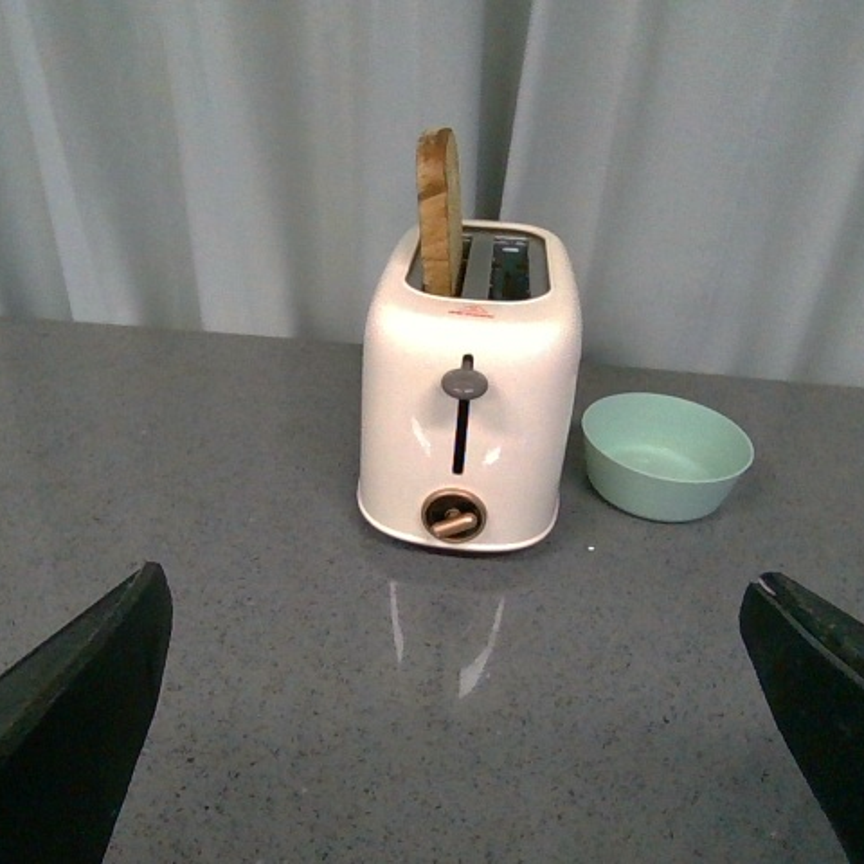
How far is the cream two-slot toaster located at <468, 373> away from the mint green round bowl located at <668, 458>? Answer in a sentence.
distance from the cream two-slot toaster located at <468, 373> to the mint green round bowl located at <668, 458> is roughly 0.266 metres

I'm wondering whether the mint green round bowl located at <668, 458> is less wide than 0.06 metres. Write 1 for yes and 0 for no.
0

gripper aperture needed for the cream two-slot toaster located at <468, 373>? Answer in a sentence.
To fit around the cream two-slot toaster located at <468, 373>, the fingers should spread 0.119 metres.

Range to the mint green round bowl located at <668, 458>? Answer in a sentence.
The distance from the camera to the mint green round bowl located at <668, 458> is 0.561 metres.

